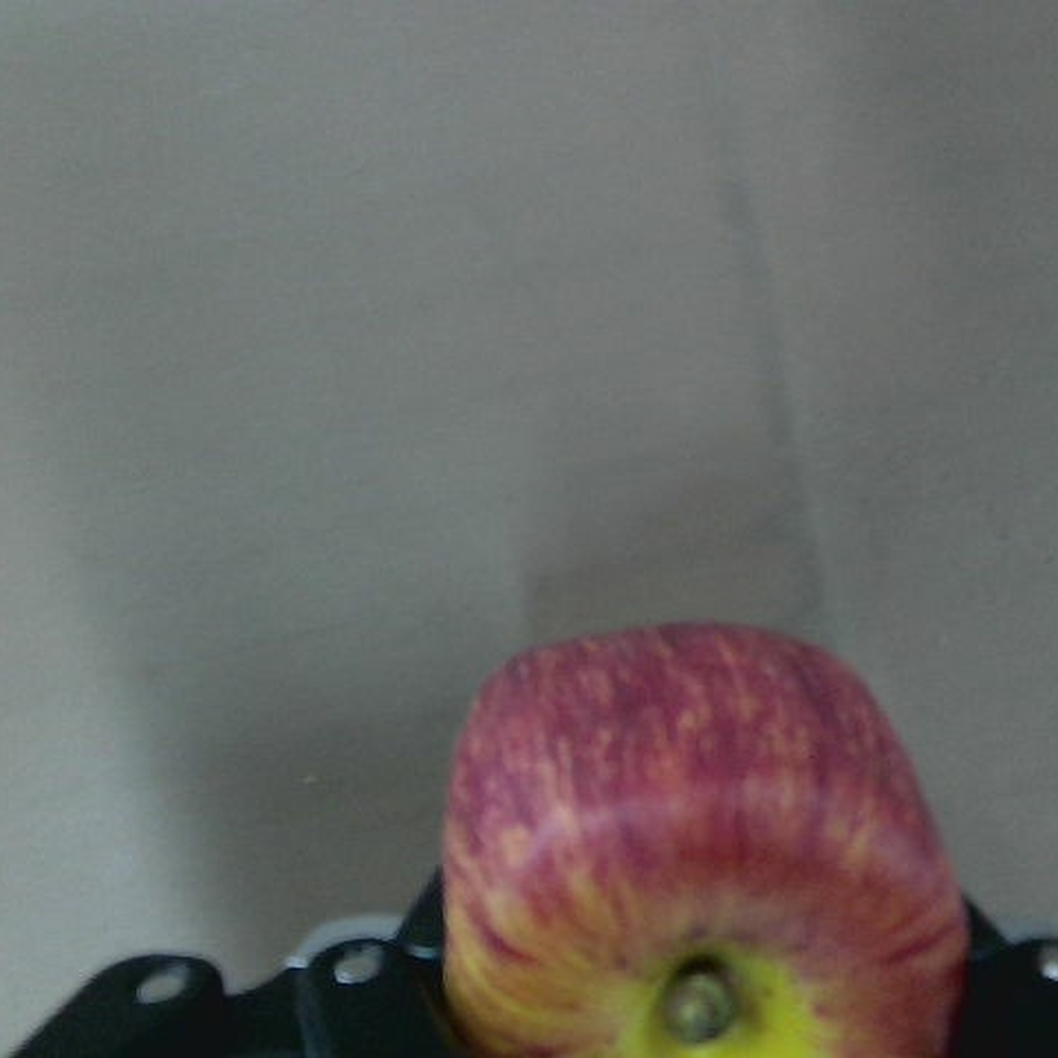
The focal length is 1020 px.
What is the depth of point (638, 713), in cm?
10.9
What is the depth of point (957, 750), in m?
0.187
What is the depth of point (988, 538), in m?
0.184
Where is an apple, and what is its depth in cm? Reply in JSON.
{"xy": [697, 869], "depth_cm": 9.9}
